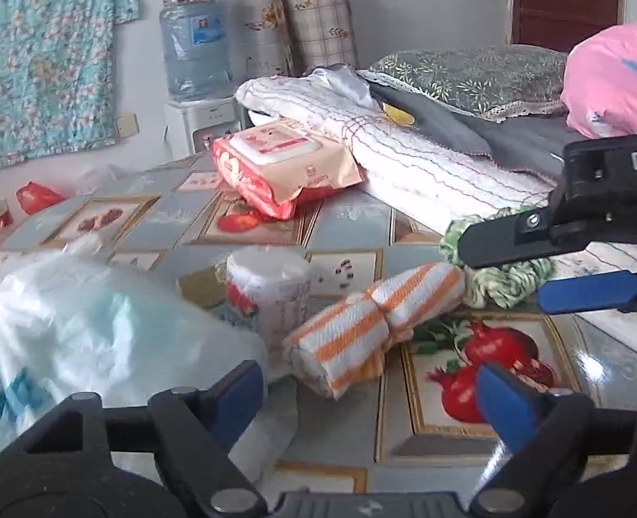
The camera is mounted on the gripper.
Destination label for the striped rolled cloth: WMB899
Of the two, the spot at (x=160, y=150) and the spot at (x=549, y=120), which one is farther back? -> spot at (x=160, y=150)
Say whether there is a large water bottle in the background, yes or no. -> Yes, a large blue water bottle is in the background.
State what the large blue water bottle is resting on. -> The water bottle is on top of a white water dispenser.
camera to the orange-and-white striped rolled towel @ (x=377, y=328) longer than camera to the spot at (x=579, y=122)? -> no
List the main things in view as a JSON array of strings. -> ["striped rolled cloth", "pack of wipes", "white cylindrical roll in clear wrapping", "translucent plastic bag", "green and white twisted cloth", "water bottle", "water dispenser", "floral garment", "patterned tablecloth", "patterned green pillow", "pink bundle", "red plastic bag", "gripper"]
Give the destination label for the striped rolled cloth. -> WMB899
